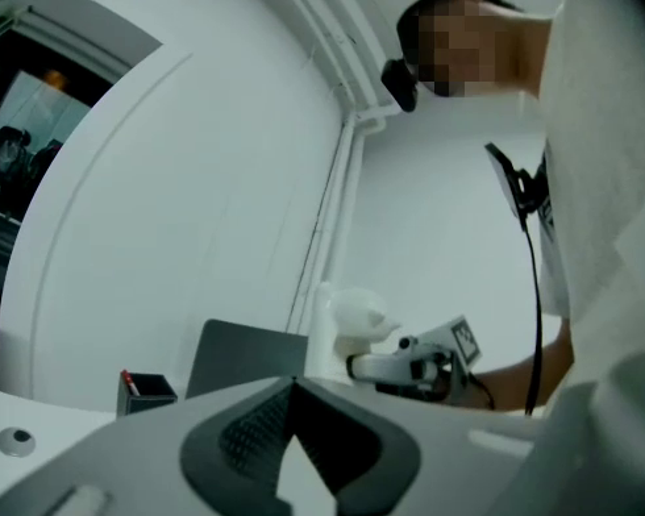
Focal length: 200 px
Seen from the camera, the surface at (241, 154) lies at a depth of 70 cm.
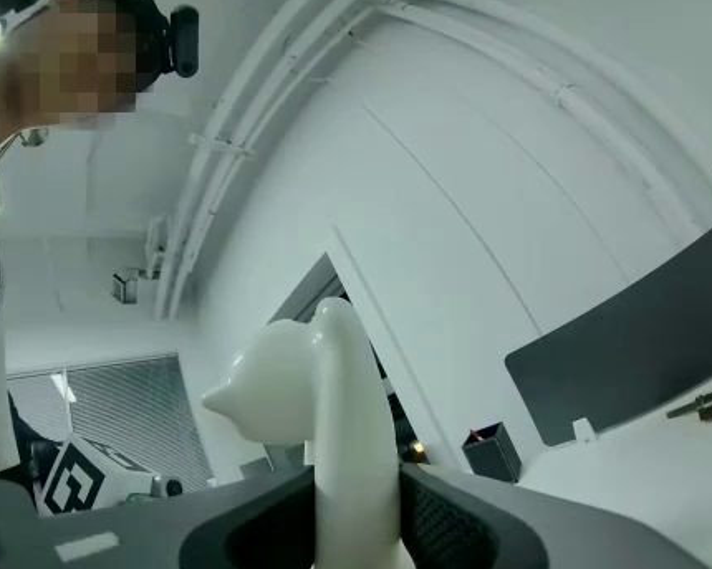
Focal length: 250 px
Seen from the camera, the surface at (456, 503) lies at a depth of 5 cm.
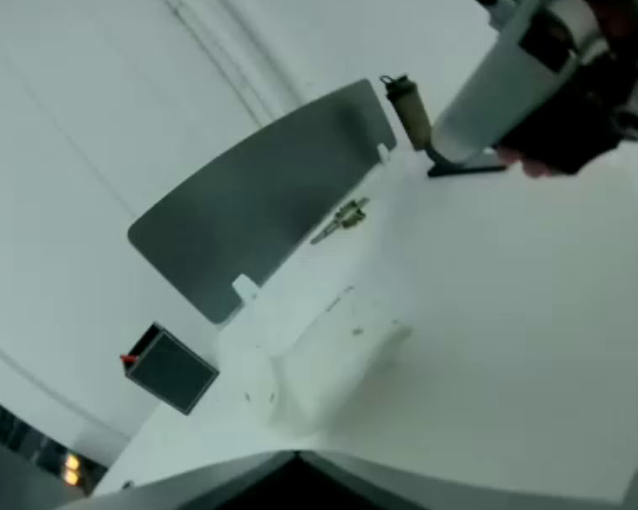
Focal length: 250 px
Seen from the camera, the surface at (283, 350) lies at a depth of 32 cm.
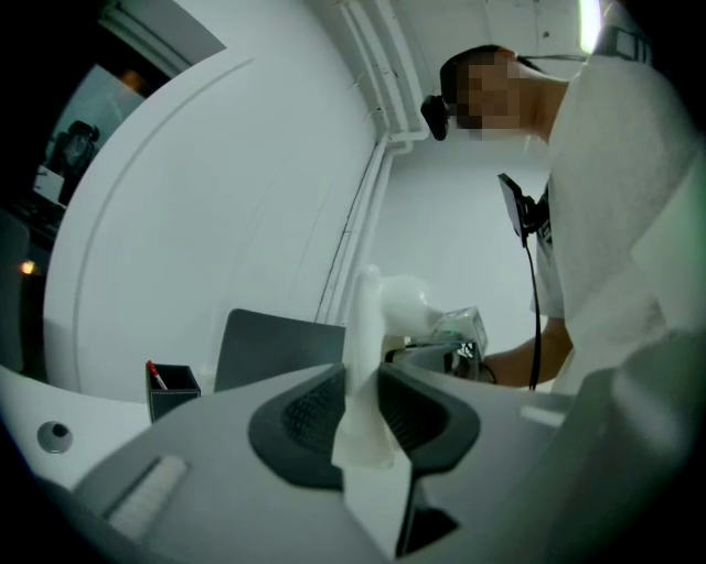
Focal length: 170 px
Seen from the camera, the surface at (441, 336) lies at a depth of 20 cm.
